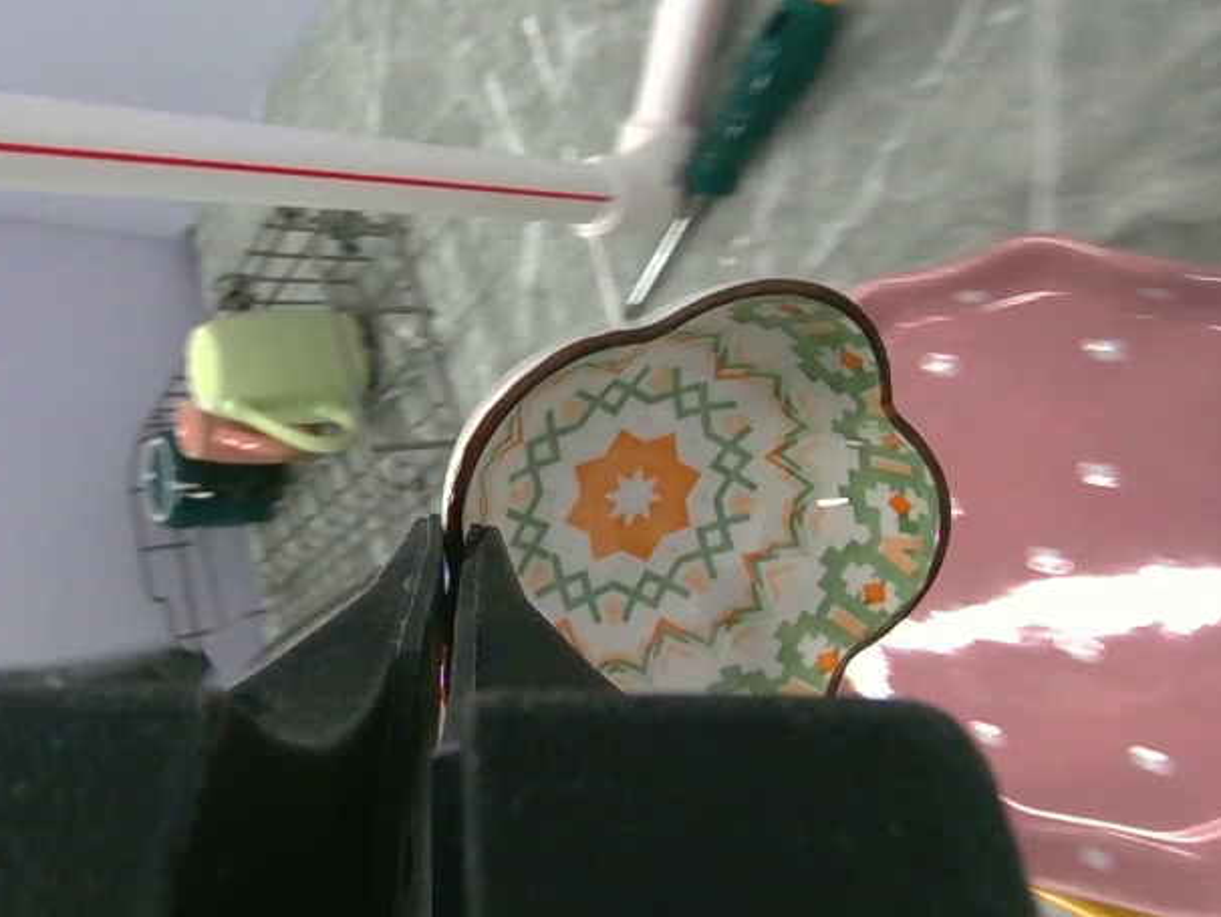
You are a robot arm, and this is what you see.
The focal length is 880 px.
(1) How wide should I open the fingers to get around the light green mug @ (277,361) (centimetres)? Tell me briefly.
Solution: Approximately 11.7 cm.
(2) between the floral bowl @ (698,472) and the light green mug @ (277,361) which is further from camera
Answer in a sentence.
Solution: It's the light green mug.
